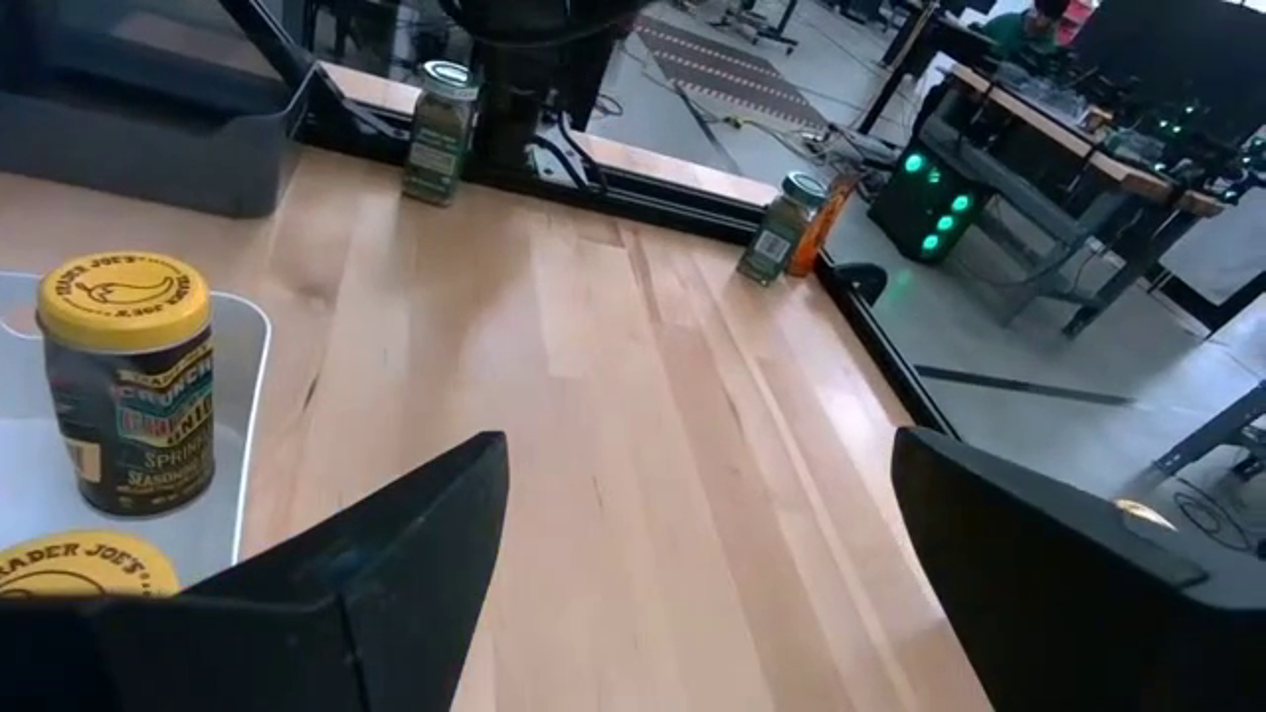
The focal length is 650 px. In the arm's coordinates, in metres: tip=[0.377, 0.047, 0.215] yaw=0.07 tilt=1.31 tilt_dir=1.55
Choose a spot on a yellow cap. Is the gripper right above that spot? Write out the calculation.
Yellow cap: pixel (56, 566)
Spot straight below the gripper: below the picture
Offset right in the picture ≈ -0.125 m
Offset up in the picture ≈ 0.019 m
Picture right, in the arm's axes = (cos(yaw), sin(yaw)) = (cos(0.07), sin(0.07)) = (0.998, 0.070)
Picture up, in the arm's axes = (-sin(yaw), cos(yaw)) = (-0.070, 0.998)
Move = offset right · picture right + offset up · picture up = -0.125 · (0.998, 0.070) + 0.019 · (-0.070, 0.998) = (-0.126, 0.010) m
Target = tip + move = (0.377, 0.047) + (-0.126, 0.010) = (0.251, 0.057) m
Length of the move = √((-0.126)² + 0.010²) = 0.126 m
Lined up (within 0.02 m)? 0.126 ≥ 0.02, so no
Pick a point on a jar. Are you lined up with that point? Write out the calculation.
Jar: pixel (129, 386)
Spot straight below the gripper: below the picture
Offset right in the picture ≈ -0.161 m
Offset up in the picture ≈ 0.105 m
Picture right, in the arm's axes = (cos(yaw), sin(yaw)) = (cos(0.07), sin(0.07)) = (0.998, 0.070)
Picture up, in the arm's axes = (-sin(yaw), cos(yaw)) = (-0.070, 0.998)
Move = offset right · picture right + offset up · picture up = -0.161 · (0.998, 0.070) + 0.105 · (-0.070, 0.998) = (-0.168, 0.094) m
Target = tip + move = (0.377, 0.047) + (-0.168, 0.094) = (0.209, 0.141) m
Length of the move = √((-0.168)² + 0.094²) = 0.193 m
Lined up (within 0.02 m)? 0.193 ≥ 0.02, so no
